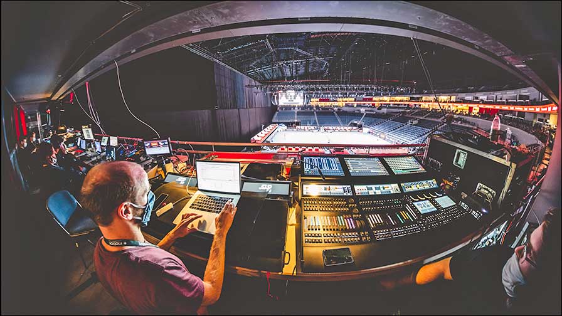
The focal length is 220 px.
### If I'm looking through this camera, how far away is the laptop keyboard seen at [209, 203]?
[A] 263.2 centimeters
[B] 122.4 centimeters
[B] 122.4 centimeters

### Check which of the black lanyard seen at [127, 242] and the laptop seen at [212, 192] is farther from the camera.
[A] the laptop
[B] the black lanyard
[A] the laptop

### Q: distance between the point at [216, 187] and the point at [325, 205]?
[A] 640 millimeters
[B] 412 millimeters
[A] 640 millimeters

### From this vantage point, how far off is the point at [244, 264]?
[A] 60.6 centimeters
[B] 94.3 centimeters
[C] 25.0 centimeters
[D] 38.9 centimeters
[B] 94.3 centimeters

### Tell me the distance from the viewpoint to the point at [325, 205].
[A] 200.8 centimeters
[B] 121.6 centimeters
[B] 121.6 centimeters

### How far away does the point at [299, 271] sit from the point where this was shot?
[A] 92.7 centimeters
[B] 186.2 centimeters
[A] 92.7 centimeters

